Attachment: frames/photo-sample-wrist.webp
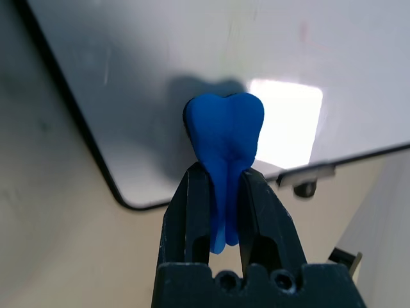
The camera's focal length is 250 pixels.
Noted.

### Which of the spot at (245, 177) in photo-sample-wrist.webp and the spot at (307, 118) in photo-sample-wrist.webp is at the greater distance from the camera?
The spot at (307, 118) in photo-sample-wrist.webp.

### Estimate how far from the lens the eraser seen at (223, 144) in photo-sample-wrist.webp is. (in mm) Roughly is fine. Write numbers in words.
One hundred six millimetres.

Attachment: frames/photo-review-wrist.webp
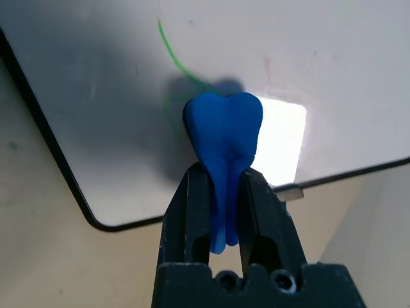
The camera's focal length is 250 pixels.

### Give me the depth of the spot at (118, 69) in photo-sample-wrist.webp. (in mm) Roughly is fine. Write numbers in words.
One hundred six millimetres.

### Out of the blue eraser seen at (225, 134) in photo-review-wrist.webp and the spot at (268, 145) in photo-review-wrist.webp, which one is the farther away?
The spot at (268, 145) in photo-review-wrist.webp.

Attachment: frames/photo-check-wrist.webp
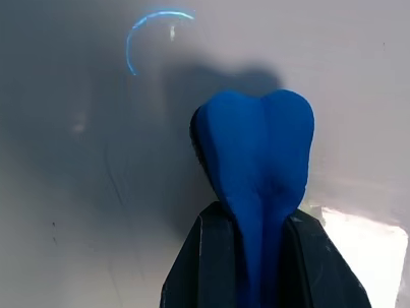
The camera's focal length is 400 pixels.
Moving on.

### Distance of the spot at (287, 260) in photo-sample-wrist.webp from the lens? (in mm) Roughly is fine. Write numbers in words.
Seventy-one millimetres.

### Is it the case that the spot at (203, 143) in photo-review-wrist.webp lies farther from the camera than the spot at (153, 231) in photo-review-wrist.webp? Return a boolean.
False

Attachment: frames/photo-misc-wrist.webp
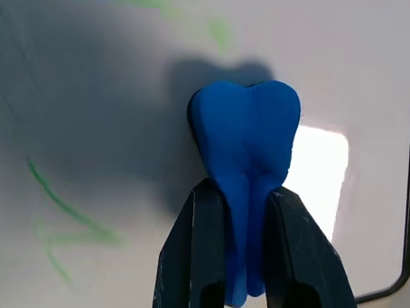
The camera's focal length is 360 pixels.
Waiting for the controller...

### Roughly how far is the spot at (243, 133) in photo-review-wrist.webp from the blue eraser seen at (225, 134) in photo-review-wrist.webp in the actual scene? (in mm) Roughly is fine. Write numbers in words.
Eight millimetres.

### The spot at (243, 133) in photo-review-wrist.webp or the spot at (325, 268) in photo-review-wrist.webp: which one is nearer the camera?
The spot at (325, 268) in photo-review-wrist.webp.

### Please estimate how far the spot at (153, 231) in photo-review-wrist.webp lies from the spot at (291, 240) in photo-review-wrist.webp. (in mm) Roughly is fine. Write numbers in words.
One hundred two millimetres.

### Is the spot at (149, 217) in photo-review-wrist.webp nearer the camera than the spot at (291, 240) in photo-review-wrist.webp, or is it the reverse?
The spot at (291, 240) in photo-review-wrist.webp.

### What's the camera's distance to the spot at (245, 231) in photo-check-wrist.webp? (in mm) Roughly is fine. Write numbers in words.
One hundred six millimetres.

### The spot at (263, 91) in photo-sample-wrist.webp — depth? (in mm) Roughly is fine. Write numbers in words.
One hundred twenty millimetres.

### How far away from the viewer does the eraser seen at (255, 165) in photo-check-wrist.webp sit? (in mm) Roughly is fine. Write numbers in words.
One hundred ten millimetres.

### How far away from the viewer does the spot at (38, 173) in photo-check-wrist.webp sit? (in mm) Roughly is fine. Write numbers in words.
One hundred thirty-nine millimetres.

